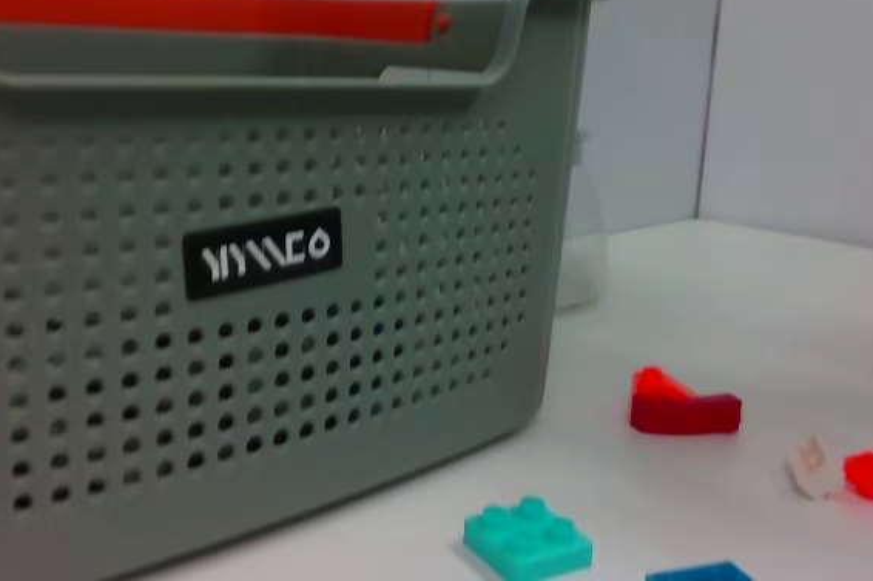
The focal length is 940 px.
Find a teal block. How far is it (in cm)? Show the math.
Pixel: (526, 537)
Edges: (475, 553), (577, 528)
Size in pixels = √((577 - 475)² + (553 - 528)²) = 105 px
Actual size ≈ 3.5 cm
Distance from the camera = focal length × actual size / size in pixels = 940 × 3.5 / 105 = 31.3 cm
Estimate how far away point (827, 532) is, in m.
0.35
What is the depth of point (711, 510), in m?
0.36
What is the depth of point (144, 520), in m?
0.29
